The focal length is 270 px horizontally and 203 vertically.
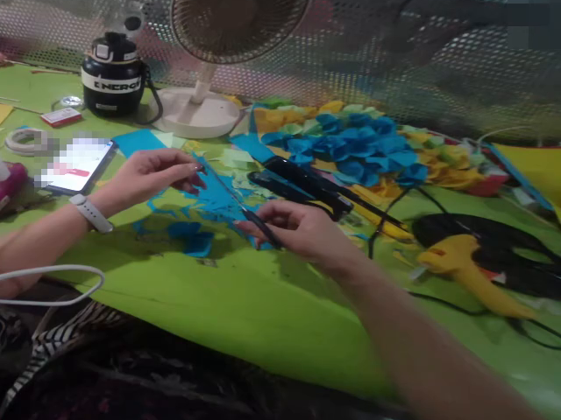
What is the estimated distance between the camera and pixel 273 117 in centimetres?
61.8

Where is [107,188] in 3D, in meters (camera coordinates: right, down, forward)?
(-0.160, -0.025, 0.241)

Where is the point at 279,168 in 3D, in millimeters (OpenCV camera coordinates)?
(1, -82, 463)

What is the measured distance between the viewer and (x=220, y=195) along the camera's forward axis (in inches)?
16.88

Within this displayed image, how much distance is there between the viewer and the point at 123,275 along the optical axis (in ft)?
0.914

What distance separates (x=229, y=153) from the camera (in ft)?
1.680

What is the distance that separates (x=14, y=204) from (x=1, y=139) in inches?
7.37

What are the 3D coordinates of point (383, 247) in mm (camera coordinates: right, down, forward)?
(124, 65, 508)

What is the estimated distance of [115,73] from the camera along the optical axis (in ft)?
1.222

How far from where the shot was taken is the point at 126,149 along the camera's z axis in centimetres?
39.8

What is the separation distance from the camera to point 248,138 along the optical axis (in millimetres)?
560

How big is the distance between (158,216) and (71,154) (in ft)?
0.645

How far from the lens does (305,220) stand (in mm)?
325

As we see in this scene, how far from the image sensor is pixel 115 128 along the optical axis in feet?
1.400

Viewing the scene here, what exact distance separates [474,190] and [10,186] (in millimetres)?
763
